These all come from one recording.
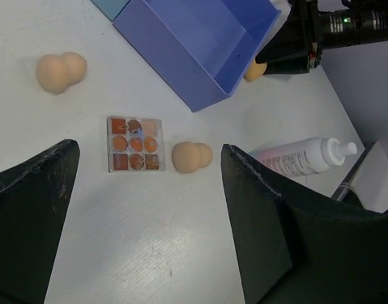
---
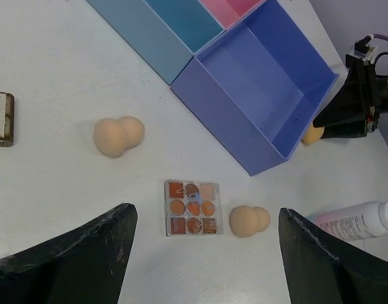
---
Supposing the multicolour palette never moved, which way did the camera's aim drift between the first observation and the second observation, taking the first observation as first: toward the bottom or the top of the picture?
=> The top
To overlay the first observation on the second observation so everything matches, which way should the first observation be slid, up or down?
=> Down
